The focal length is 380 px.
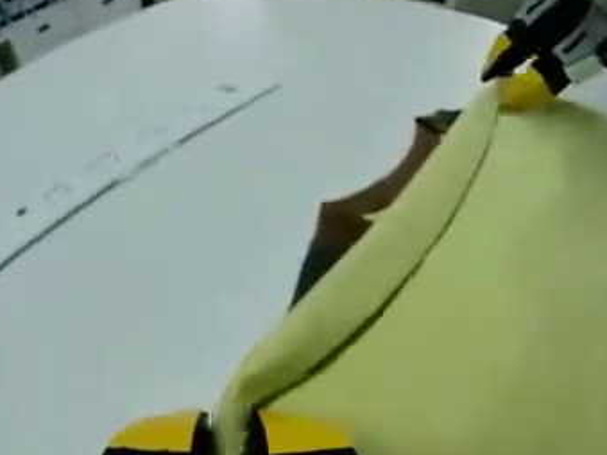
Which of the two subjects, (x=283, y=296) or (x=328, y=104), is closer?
(x=283, y=296)

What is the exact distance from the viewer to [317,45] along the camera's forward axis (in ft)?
1.319

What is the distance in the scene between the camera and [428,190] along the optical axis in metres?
0.194

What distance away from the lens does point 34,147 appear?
0.941ft

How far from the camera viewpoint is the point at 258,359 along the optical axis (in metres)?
0.128

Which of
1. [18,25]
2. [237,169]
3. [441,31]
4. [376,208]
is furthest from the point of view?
[18,25]

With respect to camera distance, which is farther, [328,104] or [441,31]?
[441,31]

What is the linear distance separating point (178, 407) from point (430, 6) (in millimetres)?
702

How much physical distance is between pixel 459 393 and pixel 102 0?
7.750 feet

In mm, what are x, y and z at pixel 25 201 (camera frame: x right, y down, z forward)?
(-203, -23, 227)

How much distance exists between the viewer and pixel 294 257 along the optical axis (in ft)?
0.599

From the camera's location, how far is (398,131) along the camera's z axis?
0.261 m

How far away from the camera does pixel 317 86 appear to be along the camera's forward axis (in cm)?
31.7

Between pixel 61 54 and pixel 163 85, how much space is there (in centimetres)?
39.5

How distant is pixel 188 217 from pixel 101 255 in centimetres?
5.4

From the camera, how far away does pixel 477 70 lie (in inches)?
13.82

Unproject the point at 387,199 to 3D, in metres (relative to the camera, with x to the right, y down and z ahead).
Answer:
(0.045, -0.015, 0.200)
